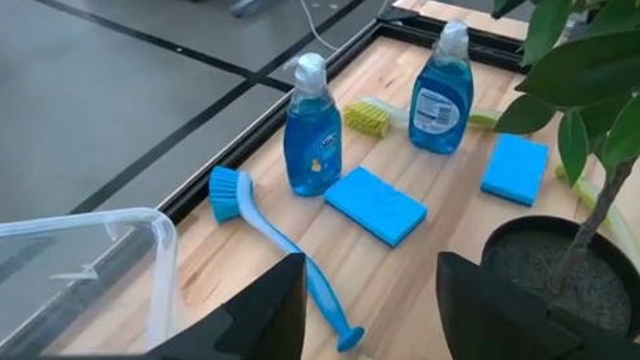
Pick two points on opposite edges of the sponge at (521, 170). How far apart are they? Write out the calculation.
Actual size ≈ 6.1 cm
Edge pixels: (490, 160), (540, 177)
Size in pixels = √((540 - 490)² + (177 - 160)²) = 53 px
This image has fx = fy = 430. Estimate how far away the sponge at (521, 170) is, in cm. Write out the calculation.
Distance = focal length × actual size / size in pixels = 430 × 6.1 / 53 = 49.5 cm
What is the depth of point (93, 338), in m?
0.39
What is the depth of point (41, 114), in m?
2.02
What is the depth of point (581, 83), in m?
0.14
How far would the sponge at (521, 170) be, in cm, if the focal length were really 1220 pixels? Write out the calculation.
Distance = focal length × actual size / size in pixels = 1220 × 6.1 / 53 = 140.4 cm
